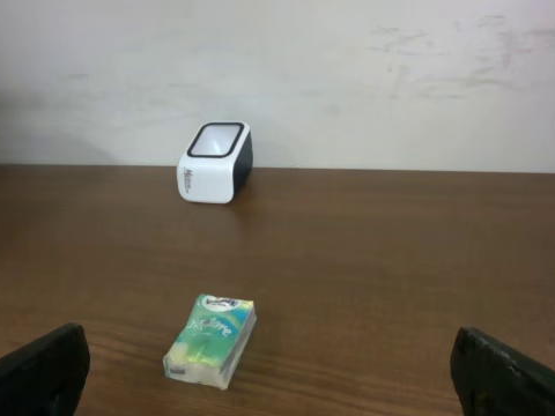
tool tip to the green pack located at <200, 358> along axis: 132 millimeters
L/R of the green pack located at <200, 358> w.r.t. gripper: left
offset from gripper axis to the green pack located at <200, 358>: left: 51 millimeters; down: 146 millimeters
